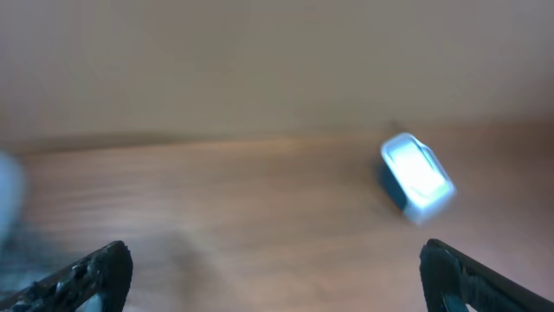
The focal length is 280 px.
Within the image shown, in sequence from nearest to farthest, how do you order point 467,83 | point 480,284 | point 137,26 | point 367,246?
point 480,284
point 137,26
point 367,246
point 467,83

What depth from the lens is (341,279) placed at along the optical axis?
446mm

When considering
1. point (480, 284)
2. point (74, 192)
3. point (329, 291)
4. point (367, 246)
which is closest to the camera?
point (480, 284)

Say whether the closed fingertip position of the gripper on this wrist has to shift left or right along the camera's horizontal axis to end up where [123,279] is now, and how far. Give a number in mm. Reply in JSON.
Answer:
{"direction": "left", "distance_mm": 48}

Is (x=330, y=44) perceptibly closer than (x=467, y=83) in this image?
Yes

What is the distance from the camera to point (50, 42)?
38.3cm

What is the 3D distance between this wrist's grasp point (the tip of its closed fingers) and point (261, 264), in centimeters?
38.7

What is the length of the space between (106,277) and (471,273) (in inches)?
3.94

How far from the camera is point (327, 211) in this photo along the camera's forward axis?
0.513 m

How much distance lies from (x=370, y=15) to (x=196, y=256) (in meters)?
0.465

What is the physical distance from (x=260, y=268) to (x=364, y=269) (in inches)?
6.72

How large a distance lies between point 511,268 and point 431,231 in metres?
0.132

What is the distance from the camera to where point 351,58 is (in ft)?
1.582

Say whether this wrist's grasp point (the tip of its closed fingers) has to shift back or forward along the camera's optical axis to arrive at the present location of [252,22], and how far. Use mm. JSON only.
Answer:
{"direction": "forward", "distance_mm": 306}

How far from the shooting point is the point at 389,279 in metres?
0.448

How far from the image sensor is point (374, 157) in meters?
0.587

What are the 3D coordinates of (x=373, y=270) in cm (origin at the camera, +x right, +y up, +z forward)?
(15.5, -18.6, 45.5)

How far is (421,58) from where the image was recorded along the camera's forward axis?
50.4 centimetres

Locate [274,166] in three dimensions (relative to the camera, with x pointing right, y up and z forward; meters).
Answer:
(-0.007, -0.020, 0.563)

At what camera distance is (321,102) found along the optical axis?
22.10 inches

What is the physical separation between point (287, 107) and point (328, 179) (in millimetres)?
164

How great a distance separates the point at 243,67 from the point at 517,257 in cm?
56.7

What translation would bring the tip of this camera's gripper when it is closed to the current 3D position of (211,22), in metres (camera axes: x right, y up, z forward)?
(-0.093, 0.222, 0.299)

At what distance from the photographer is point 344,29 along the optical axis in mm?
434

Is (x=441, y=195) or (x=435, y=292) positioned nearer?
(x=435, y=292)

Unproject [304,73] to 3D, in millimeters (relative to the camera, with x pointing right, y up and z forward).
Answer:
(46, 146, 494)

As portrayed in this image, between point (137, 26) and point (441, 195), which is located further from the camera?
point (441, 195)
